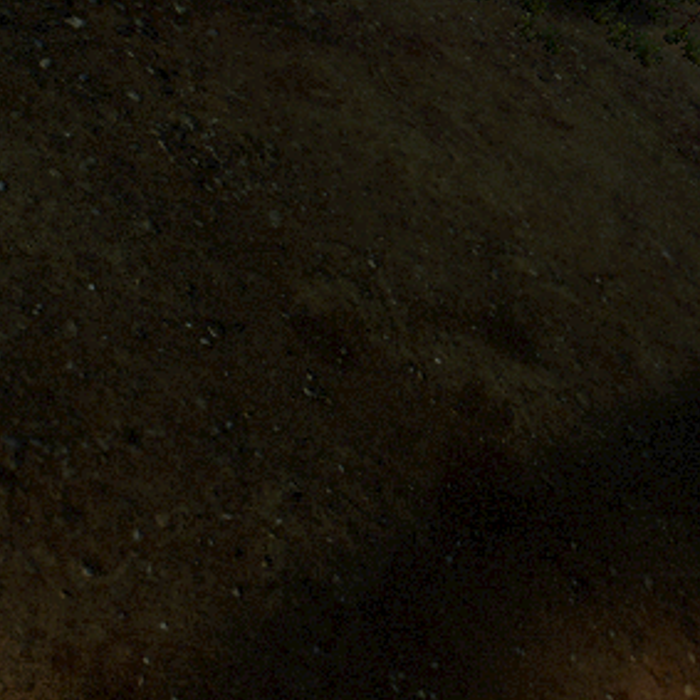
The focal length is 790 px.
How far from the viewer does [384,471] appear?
4979 millimetres

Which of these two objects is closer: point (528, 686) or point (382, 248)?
point (528, 686)

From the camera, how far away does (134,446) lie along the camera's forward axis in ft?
13.5

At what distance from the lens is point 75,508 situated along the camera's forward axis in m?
3.75

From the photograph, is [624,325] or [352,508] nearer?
[352,508]

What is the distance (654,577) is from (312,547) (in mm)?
2730

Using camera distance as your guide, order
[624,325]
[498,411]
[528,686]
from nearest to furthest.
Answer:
[528,686] < [498,411] < [624,325]

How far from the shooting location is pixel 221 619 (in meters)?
3.83

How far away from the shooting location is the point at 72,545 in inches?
143

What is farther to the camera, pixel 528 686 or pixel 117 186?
pixel 117 186

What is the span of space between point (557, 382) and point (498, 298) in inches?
34.8

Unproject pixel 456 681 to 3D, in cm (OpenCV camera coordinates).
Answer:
(55, 178, 433)

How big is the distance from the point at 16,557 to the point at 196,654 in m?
0.95

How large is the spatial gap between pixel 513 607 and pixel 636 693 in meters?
0.91

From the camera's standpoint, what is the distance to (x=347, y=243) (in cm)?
624

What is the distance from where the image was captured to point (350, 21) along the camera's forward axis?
30.0ft

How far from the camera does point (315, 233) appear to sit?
612cm

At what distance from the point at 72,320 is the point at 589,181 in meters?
6.86

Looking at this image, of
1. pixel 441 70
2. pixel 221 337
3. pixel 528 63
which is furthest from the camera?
pixel 528 63

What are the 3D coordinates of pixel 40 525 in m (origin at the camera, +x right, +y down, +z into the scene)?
(-1.46, 0.83, 3.62)

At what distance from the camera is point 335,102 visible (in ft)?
25.0

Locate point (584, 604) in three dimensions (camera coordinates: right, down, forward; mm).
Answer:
(1458, 1605, 5144)

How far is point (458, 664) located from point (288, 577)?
1.08 m
